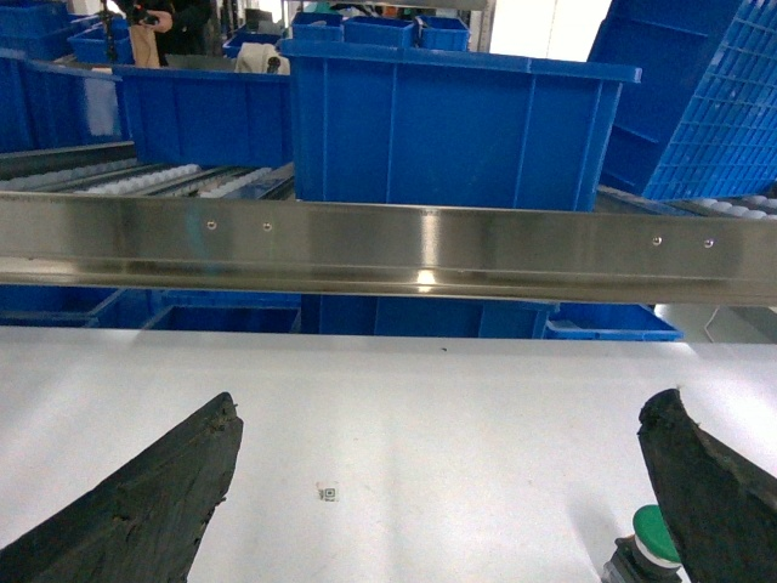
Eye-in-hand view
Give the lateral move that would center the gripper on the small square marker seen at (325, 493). From here, 6.9 centimeters to the left.
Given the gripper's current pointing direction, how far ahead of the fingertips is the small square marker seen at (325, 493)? 18.7 centimeters ahead.
